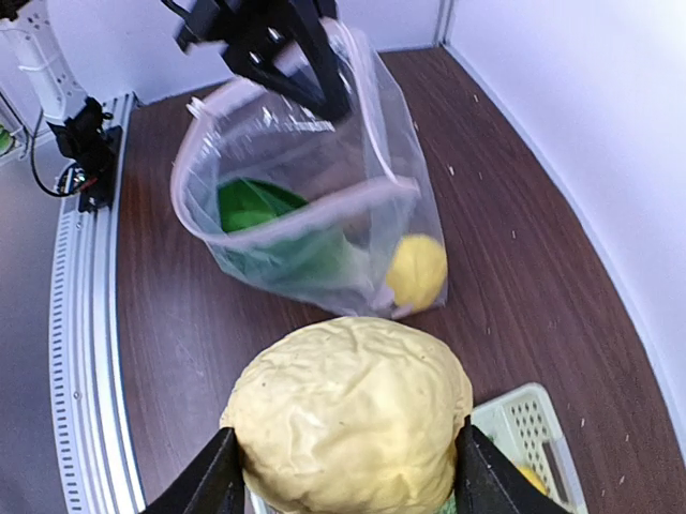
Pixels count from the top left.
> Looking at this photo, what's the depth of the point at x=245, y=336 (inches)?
16.3 in
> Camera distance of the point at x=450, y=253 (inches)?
18.6 in
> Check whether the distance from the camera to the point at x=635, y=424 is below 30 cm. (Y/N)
N
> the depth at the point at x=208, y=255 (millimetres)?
465 mm
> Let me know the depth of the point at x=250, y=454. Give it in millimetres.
77 mm
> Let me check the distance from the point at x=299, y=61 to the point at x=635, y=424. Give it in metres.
0.575 m
